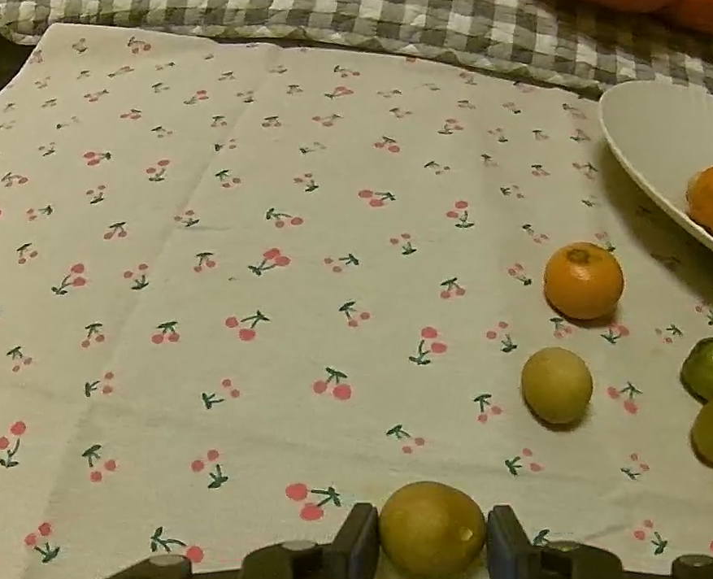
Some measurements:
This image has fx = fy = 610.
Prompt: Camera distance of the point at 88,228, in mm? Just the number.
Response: 265

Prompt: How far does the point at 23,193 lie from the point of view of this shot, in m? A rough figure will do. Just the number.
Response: 0.28

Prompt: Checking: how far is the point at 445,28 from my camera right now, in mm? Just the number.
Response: 393

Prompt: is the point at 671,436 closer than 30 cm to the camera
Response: Yes.

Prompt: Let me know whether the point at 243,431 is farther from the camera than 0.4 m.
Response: No.

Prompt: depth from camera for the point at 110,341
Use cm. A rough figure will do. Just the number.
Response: 22

